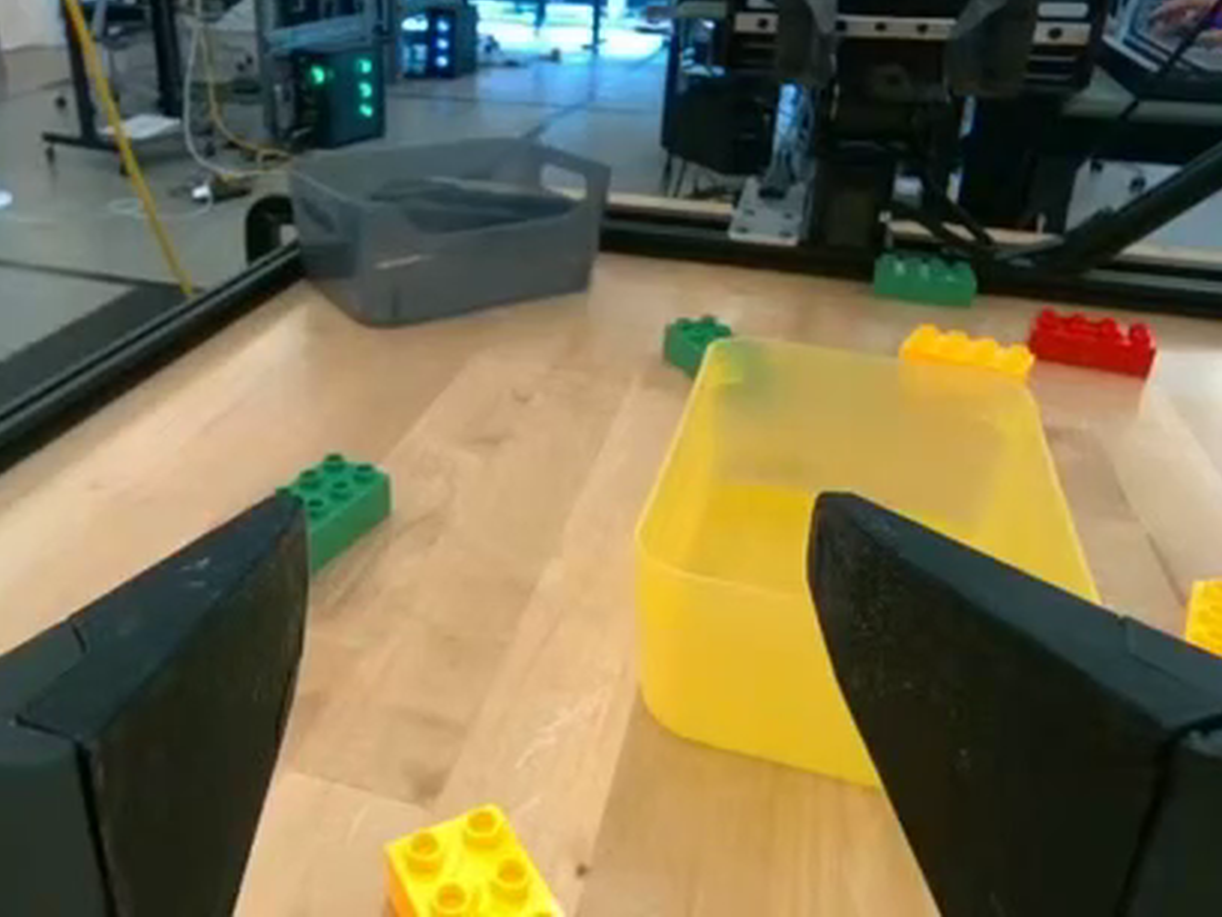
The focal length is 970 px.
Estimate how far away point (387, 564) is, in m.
0.380
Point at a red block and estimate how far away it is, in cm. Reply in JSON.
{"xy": [1082, 343], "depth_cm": 54.7}
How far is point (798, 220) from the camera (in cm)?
73.9
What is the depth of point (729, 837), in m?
0.266
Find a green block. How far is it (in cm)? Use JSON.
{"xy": [342, 492], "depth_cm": 39.0}
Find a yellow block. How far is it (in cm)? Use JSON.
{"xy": [462, 873], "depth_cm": 22.9}
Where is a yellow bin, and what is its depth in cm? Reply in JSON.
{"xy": [816, 421], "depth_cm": 41.4}
